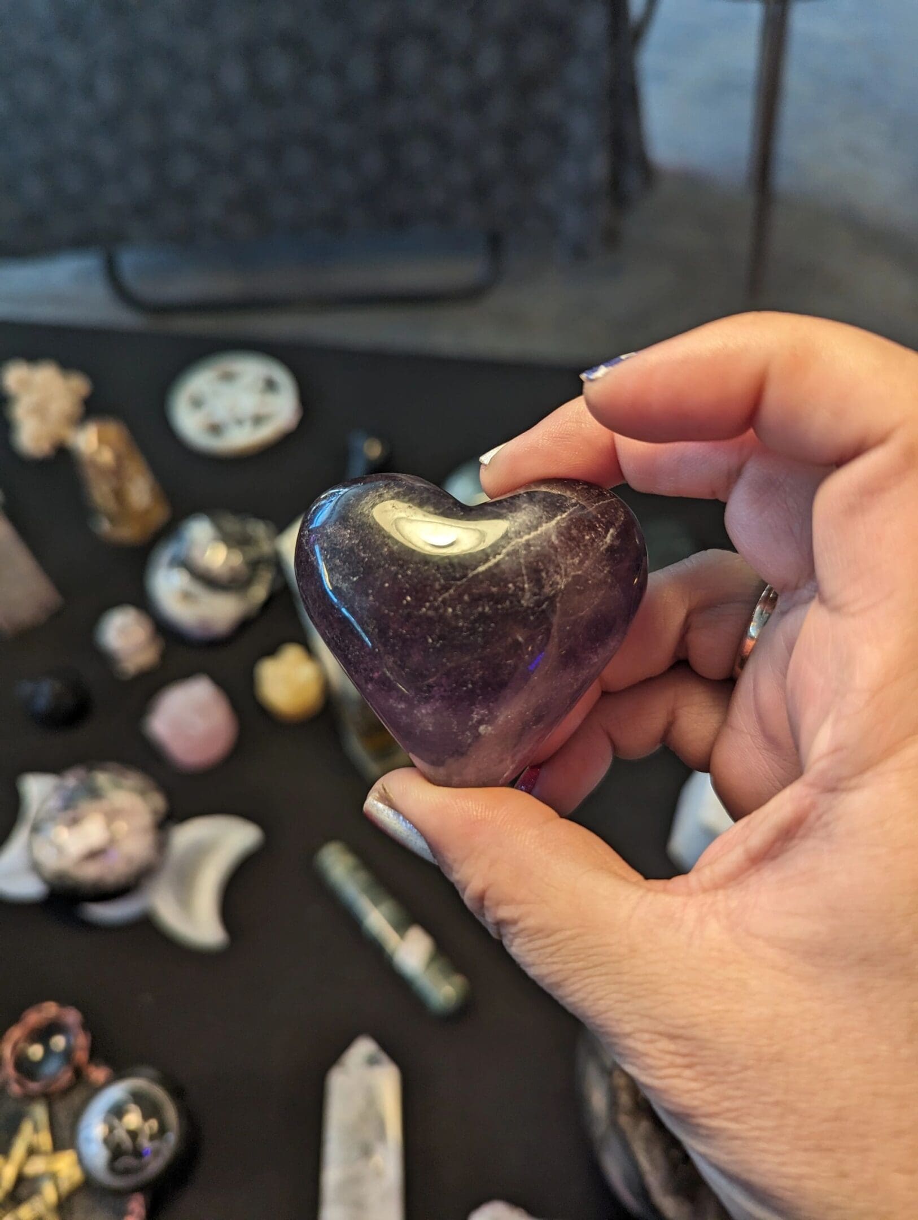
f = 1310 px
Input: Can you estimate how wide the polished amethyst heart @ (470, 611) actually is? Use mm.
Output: Around 55 mm.
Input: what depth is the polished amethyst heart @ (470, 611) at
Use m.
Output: Around 0.216 m.
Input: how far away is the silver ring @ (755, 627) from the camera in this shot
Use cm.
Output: Around 25.1 cm.
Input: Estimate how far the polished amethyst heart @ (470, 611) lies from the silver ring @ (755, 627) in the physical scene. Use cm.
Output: Around 6.5 cm.
